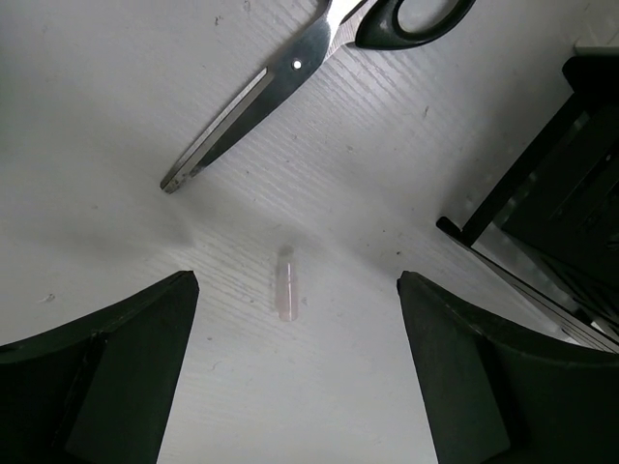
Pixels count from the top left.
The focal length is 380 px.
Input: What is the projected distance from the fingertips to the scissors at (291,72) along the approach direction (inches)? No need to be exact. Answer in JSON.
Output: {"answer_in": 2}
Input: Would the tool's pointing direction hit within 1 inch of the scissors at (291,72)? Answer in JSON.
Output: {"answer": false}
